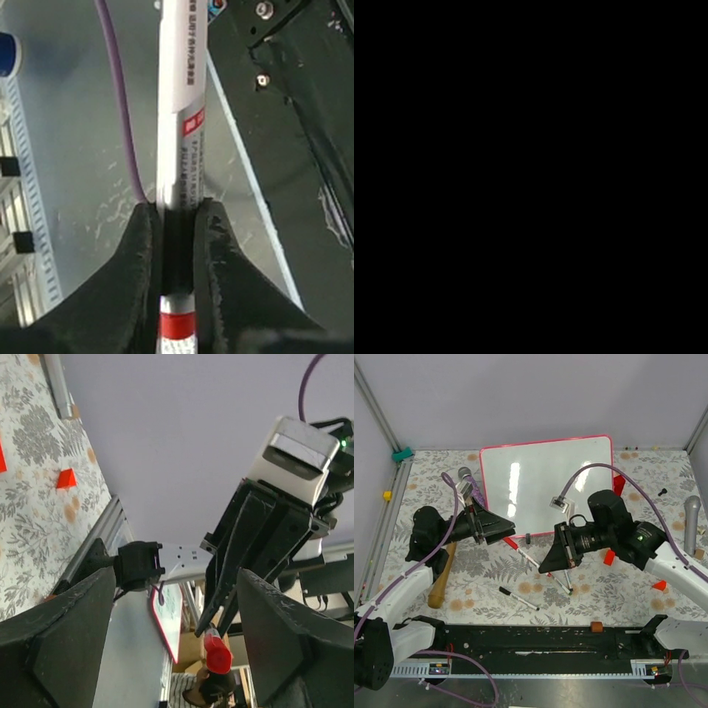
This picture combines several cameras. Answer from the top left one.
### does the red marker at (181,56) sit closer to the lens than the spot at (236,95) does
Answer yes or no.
Yes.

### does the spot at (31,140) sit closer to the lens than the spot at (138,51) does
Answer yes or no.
No.

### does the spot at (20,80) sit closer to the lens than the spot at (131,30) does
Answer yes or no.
No.

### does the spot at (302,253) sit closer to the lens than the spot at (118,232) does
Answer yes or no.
Yes.

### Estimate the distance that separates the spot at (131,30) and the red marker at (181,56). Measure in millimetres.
522 millimeters.

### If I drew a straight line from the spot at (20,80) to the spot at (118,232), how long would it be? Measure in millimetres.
305 millimeters.

